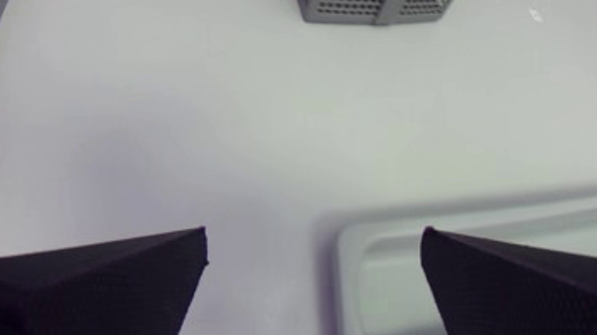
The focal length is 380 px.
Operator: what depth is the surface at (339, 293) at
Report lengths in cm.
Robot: 20.3 centimeters
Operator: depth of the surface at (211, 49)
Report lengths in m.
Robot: 0.291 meters
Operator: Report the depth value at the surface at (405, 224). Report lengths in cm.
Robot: 21.8 centimeters
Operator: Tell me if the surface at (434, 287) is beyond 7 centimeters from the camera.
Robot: Yes
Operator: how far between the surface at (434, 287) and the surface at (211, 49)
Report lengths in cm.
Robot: 25.4 centimeters
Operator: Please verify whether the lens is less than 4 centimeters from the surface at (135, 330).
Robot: No
